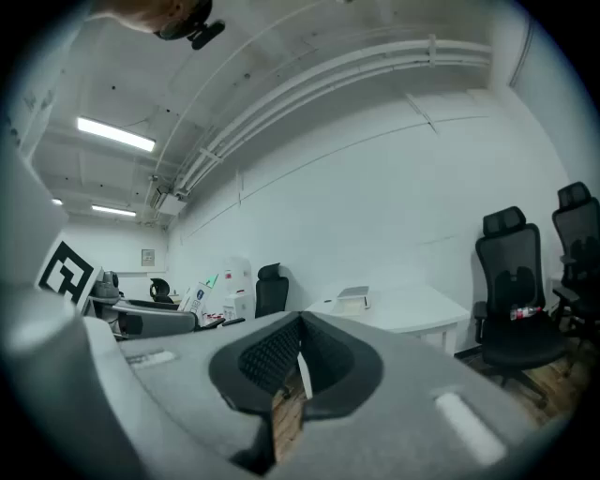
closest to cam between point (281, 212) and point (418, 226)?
point (418, 226)
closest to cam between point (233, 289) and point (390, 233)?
point (390, 233)
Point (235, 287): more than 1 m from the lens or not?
yes
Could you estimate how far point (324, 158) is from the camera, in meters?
approx. 1.37 m
